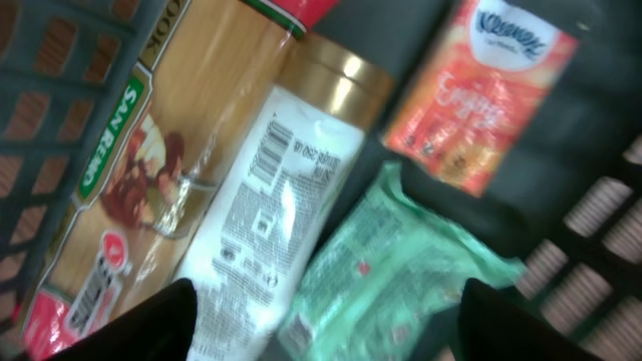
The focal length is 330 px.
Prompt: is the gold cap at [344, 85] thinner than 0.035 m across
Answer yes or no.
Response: Yes

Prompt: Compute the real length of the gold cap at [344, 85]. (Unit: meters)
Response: It's 0.04 m long.

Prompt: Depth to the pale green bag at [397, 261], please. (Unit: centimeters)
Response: It's about 16 cm away.

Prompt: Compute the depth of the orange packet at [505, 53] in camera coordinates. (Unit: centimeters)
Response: 13 cm.

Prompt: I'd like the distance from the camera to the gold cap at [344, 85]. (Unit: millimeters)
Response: Estimated at 128 mm.

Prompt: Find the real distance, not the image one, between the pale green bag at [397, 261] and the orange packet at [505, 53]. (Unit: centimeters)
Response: It comes to 10 cm.

